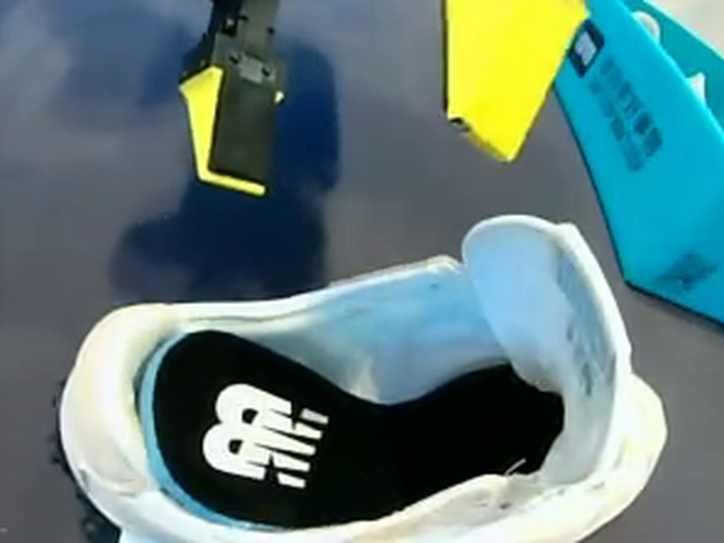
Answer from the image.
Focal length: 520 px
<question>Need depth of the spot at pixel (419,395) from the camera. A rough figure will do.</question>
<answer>About 0.19 metres.</answer>
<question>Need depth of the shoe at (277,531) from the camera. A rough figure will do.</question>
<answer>About 0.13 metres.</answer>
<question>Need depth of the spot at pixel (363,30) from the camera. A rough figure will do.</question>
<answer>About 0.48 metres.</answer>
